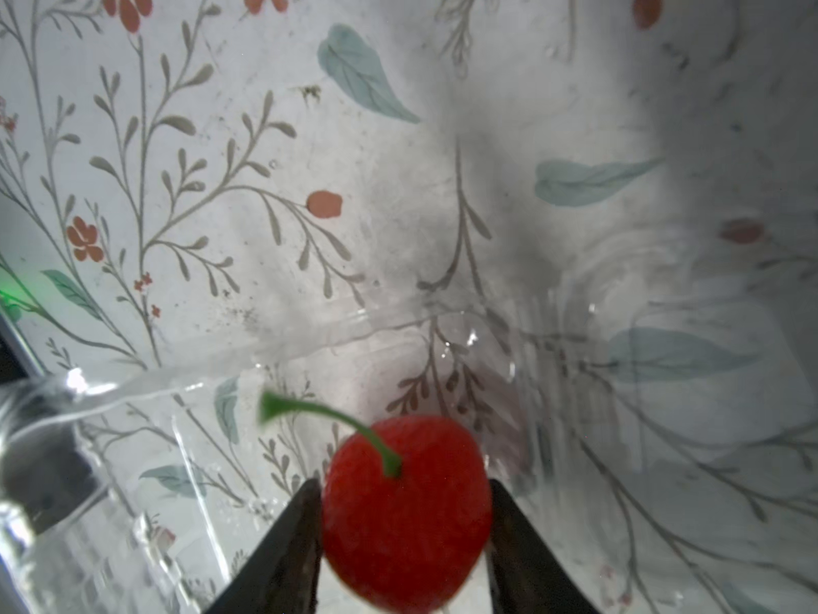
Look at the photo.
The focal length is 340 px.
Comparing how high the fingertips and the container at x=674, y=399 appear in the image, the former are lower.
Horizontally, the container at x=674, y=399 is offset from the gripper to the right.
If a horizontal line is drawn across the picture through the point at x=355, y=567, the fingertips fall above it.
